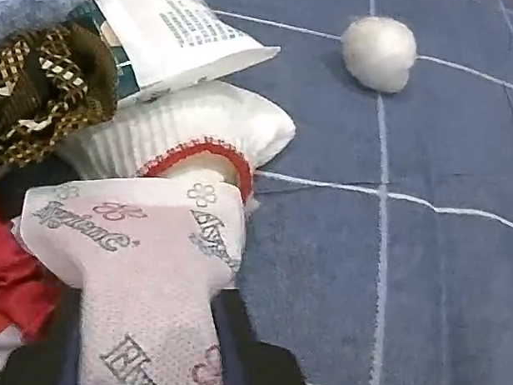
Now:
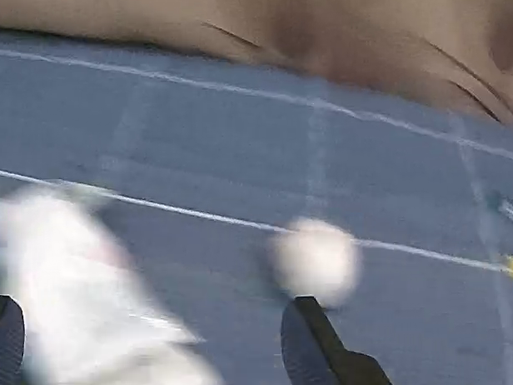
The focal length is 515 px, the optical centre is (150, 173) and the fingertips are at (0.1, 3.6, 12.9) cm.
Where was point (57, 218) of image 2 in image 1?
out of view
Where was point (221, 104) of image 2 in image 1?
out of view
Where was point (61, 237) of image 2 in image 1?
out of view
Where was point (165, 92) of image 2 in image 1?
out of view
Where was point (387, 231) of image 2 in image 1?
[440, 52]
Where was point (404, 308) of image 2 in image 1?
[462, 108]
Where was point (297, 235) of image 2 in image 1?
[363, 24]
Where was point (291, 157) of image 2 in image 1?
out of view
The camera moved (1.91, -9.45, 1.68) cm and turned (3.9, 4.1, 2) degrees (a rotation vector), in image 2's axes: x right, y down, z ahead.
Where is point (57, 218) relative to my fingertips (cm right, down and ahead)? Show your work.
In image 1: out of view, so can't triangulate
Depth by eye ≈ 22.1 cm
Right of the camera = (x − centre x) × depth ÷ focal length = (57 − 150) × 22.1 ÷ 515 = -4.0 cm
Down from the camera = (y − centre y) × depth ÷ focal length = (218 − 173) × 22.1 ÷ 515 = 1.9 cm
From the fingertips = (right, down, depth) − fingertips = (-4.0, 1.9, 22.1) − (0.1, 3.6, 12.9) = (-4.1, -1.7, 9.2) cm
If I closed now, would that point be between the fingertips? no
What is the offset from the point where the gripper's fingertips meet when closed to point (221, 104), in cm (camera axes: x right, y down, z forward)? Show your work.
In image 1: out of view, so can't triangulate
Depth by eye ≈ 35.7 cm
Right of the camera = (x − centre x) × depth ÷ focal length = (221 − 150) × 35.7 ÷ 515 = 4.9 cm
Down from the camera = (y − centre y) × depth ÷ focal length = (104 − 173) × 35.7 ÷ 515 = -4.8 cm
From the fingertips = (right, down, depth) − fingertips = (4.9, -4.8, 35.7) − (0.1, 3.6, 12.9) = (4.8, -8.4, 22.8) cm
If I closed now, would that point be between the fingertips? no
